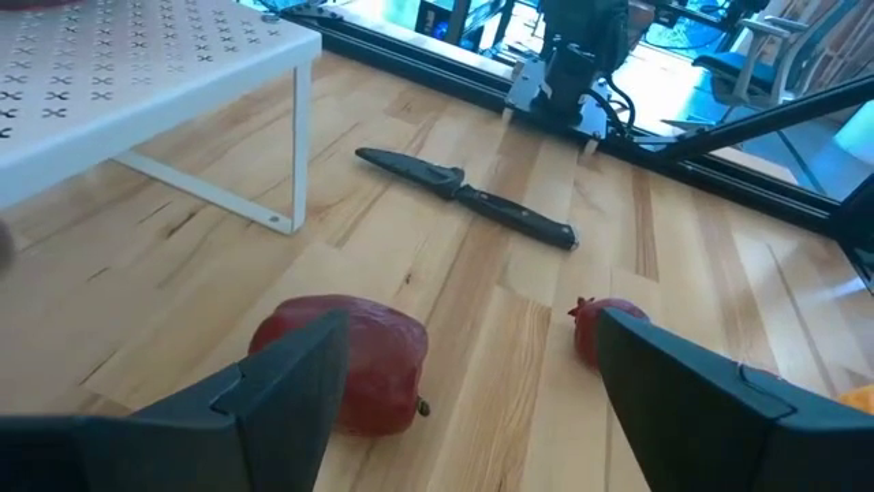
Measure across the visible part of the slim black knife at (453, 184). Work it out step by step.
True span ≈ 18.7 cm
Edges: (384, 150), (576, 244)
Span in pixels = sqrt((576 - 384)^2 + (244 - 150)^2) = 214 px
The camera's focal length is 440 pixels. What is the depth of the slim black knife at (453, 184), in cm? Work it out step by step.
Distance from the camera = focal length * true span / span in pixels = 440 * 18.7 / 214 = 38.4 cm
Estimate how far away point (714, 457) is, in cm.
6.7
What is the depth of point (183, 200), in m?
0.311
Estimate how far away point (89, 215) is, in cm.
28.2
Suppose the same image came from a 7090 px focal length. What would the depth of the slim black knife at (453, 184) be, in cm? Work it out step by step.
Distance from the camera = focal length * true span / span in pixels = 7090 * 18.7 / 214 = 619.5 cm
